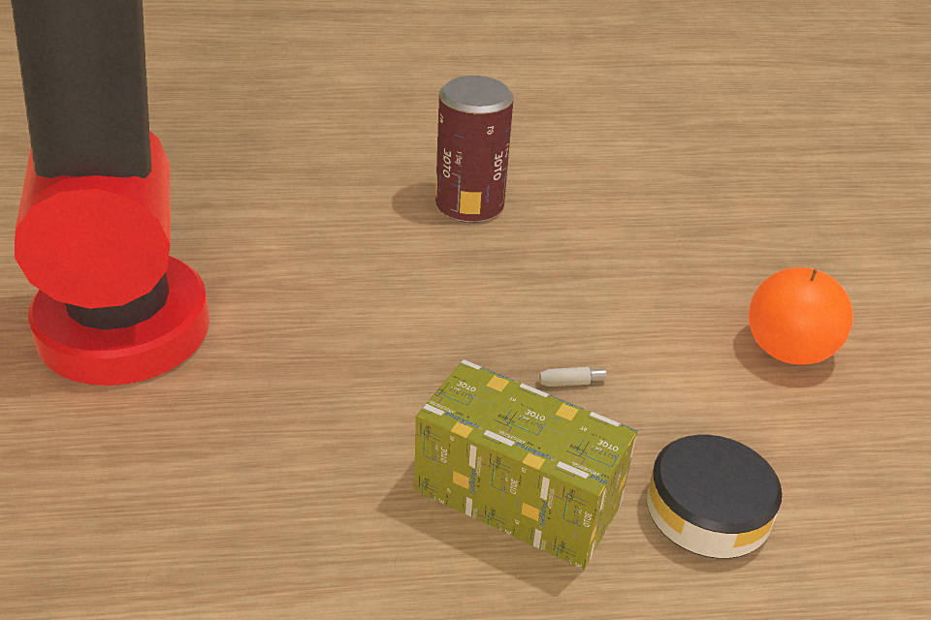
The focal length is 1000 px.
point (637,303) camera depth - 86.0 cm.
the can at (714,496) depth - 65.3 cm.
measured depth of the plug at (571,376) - 76.8 cm.
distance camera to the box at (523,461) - 61.6 cm.
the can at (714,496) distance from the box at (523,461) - 13.5 cm.
